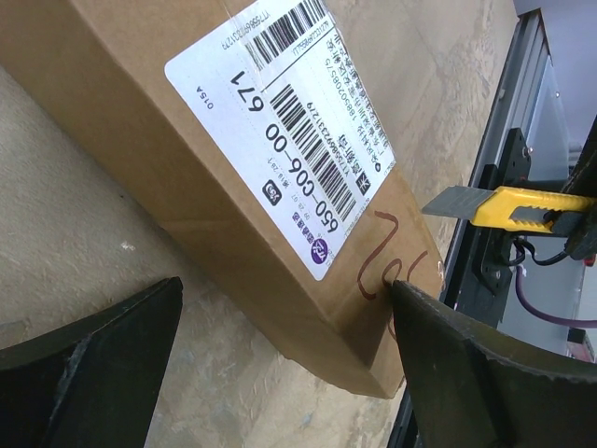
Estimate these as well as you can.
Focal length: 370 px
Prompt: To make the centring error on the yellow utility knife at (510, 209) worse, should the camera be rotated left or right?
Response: left

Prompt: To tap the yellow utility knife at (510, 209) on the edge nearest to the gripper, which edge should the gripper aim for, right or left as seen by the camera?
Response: left

